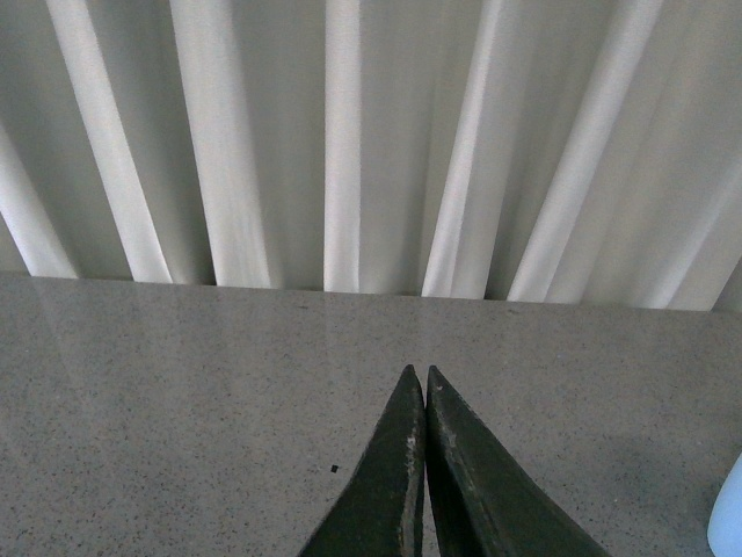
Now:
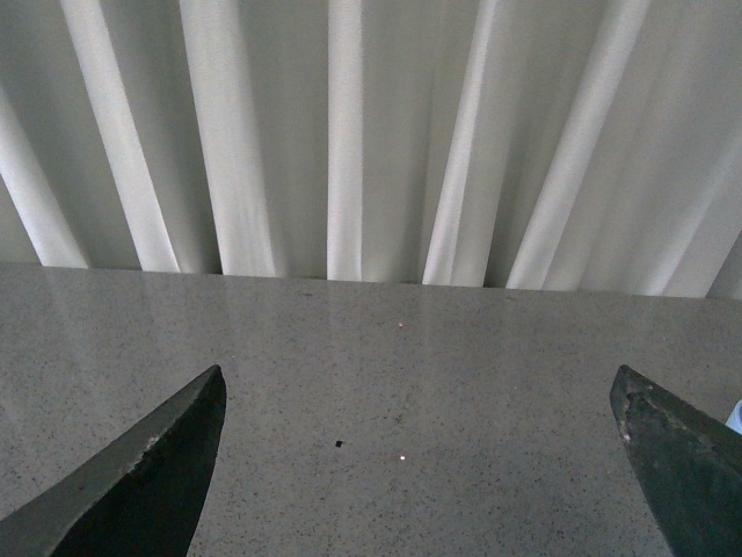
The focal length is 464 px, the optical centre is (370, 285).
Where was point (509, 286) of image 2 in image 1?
[511, 298]
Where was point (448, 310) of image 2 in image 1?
[447, 324]
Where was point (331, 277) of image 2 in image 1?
[327, 289]
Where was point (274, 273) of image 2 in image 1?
[269, 284]
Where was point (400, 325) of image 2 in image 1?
[399, 340]
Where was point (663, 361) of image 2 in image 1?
[670, 379]
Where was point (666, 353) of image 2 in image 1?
[672, 370]
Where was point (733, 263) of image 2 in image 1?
[740, 277]
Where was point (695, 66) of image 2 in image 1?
[703, 76]
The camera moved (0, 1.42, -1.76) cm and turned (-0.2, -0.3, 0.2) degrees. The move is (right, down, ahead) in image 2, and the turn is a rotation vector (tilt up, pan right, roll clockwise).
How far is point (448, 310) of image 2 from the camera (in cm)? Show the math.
Match in image 1: (447, 324)
Lens distortion: small
Without the rotation = (447, 324) rotated by (0.2, 0.3, -0.2) degrees = (450, 322)
Shift in y = 322 - 310 = 12 px
Pixels from centre = 322 - 285 = 37 px
Depth = (focal length * move down - pixels from centre * move ahead) / shift = (464 * 1.42 - 37 * (-1.76)) / 12 = (658.88 - (-65.12)) / 12 = 724 / 12 = 60.3 cm
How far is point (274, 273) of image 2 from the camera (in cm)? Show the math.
Match in image 1: (269, 284)
Lens distortion: small
Without the rotation = (269, 284) rotated by (0.2, 0.3, -0.2) degrees = (272, 283)
Shift in y = 283 - 273 = 10 px
Pixels from centre = 283 - 285 = -2 px
Depth = (focal length * move down - pixels from centre * move ahead) / shift = (464 * 1.42 - (-2) * (-1.76)) / 10 = (658.88 - 3.52) / 10 = 655.36 / 10 = 65.5 cm
